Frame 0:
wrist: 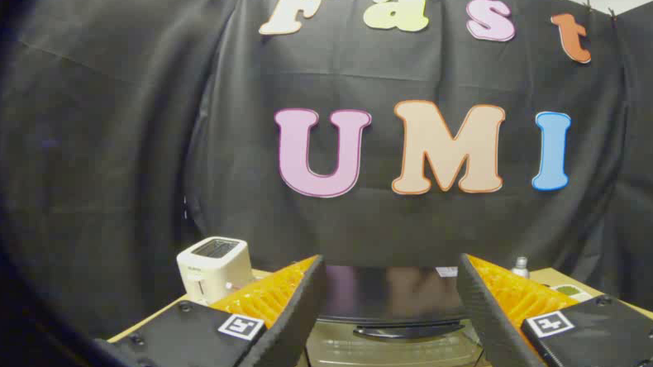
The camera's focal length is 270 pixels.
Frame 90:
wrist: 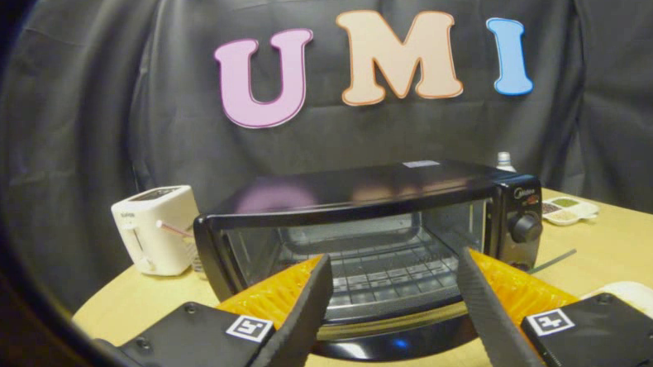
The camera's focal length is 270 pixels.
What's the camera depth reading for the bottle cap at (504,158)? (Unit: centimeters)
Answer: Approximately 45.8 centimeters.
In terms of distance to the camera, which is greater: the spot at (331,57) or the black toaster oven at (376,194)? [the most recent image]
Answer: the spot at (331,57)
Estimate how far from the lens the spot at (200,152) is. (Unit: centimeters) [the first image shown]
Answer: It's roughly 92.5 centimeters from the lens.
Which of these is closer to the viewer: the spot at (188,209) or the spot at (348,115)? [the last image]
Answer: The nearer one is the spot at (188,209).
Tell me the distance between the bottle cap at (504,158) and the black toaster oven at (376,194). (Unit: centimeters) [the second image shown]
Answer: It's about 39.6 centimeters.
